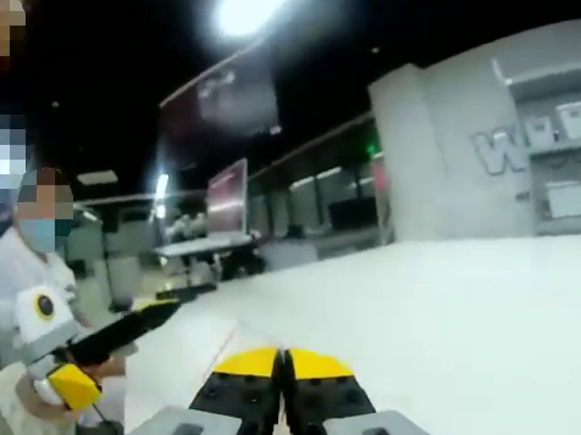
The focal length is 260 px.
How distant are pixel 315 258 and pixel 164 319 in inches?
88.32

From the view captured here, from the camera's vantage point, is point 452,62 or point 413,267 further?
point 452,62

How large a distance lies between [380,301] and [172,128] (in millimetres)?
964

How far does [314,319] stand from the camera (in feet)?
1.276

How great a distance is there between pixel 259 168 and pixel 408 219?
9.790ft

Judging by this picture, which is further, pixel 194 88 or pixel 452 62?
pixel 452 62

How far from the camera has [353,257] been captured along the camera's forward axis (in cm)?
96.0

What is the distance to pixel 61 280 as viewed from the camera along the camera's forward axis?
1.639 ft

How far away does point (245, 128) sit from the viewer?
0.759 m

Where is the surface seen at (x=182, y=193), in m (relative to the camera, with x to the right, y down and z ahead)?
(-1.793, -0.421, 4.048)

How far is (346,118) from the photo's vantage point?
355.3cm

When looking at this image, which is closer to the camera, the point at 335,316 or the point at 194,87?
the point at 335,316

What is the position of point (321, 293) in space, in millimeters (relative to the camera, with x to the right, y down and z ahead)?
(68, 163, 540)

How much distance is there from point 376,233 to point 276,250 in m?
1.169

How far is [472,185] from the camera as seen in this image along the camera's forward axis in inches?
87.86

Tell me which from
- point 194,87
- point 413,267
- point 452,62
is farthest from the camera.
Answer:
point 452,62

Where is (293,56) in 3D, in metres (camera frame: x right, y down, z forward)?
(0.058, -1.802, 2.492)

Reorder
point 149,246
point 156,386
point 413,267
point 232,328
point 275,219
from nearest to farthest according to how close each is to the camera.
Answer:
point 156,386 → point 232,328 → point 413,267 → point 149,246 → point 275,219

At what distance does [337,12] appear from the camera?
182.3 cm

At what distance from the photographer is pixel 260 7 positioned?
1.314 m

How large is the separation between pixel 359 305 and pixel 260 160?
14.936 feet

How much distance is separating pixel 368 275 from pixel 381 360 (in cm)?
40.4

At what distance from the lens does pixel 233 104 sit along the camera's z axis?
2.543 feet
